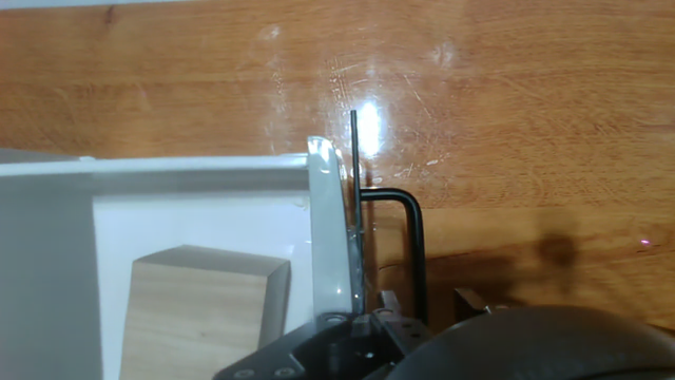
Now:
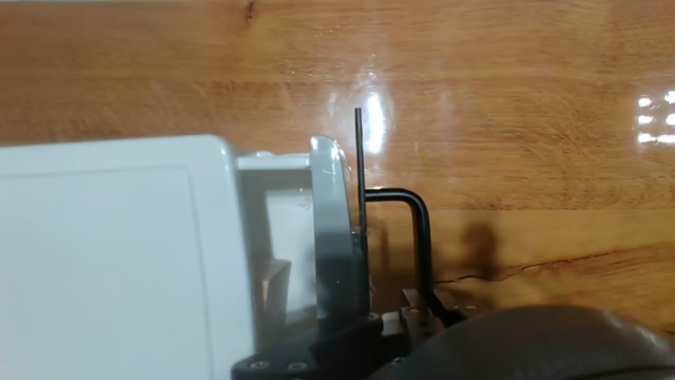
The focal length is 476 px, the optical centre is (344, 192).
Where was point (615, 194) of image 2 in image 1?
[474, 192]
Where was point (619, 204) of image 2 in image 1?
[478, 202]
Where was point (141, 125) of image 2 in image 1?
[9, 129]
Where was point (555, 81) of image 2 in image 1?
[410, 78]
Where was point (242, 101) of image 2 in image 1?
[101, 104]
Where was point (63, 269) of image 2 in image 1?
out of view
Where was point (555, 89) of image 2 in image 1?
[410, 85]
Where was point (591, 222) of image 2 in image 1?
[449, 221]
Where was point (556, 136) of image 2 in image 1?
[412, 134]
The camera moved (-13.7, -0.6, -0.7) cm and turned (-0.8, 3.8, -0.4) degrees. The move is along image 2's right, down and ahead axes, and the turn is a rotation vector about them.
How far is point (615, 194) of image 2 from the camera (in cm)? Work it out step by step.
Match in image 1: (474, 192)
Lens distortion: small
With the camera's turn undone = (474, 192) rotated by (0.8, -3.8, 0.4) degrees = (441, 186)
Disparity in x = 441 - 615 = -174 px
Pixels from centre = 441 - 344 = 97 px
Depth = (focal length * move right - pixels from centre * move ahead) / disparity = (476 * (-13.7) - 97 * (-0.7)) / (-174) = (-6521.2 - (-67.9)) / (-174) = -6453.3 / (-174) = 37.1 cm
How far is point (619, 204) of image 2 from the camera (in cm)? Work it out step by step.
Match in image 1: (478, 202)
Lens distortion: small
With the camera's turn undone = (478, 202) rotated by (0.8, -3.8, 0.4) degrees = (444, 196)
Disparity in x = 444 - 619 = -175 px
Pixels from centre = 444 - 344 = 100 px
Depth = (focal length * move right - pixels from centre * move ahead) / disparity = (476 * (-13.7) - 100 * (-0.7)) / (-175) = (-6521.2 - (-70)) / (-175) = -6451.2 / (-175) = 36.9 cm
